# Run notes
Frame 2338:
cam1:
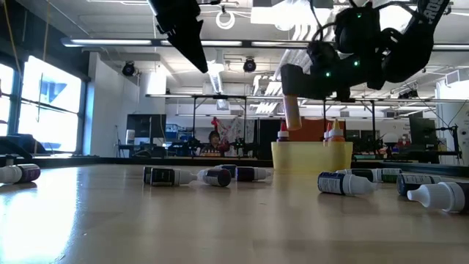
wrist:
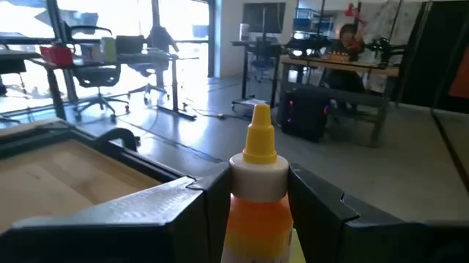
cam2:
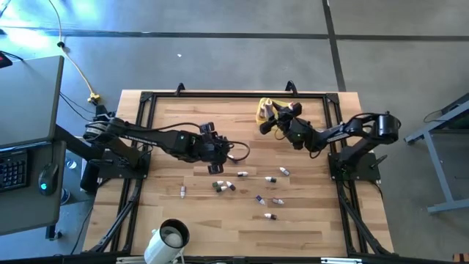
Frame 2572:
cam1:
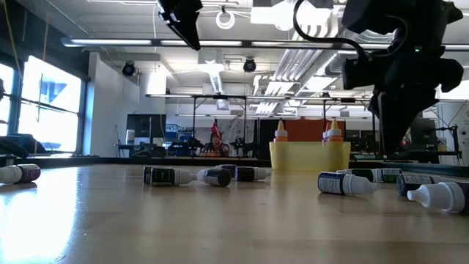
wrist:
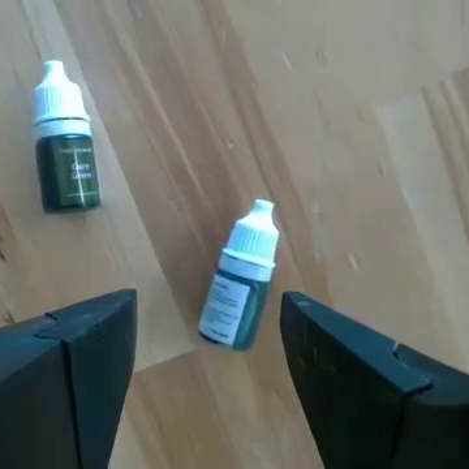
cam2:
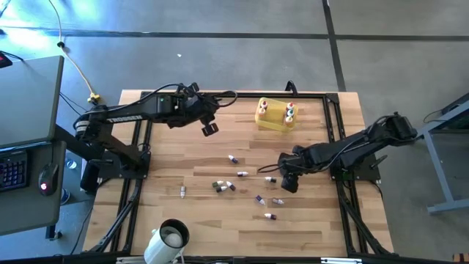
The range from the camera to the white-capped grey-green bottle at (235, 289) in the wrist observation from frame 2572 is 0.131 meters.
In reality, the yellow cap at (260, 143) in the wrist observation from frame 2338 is 0.011 meters wide.
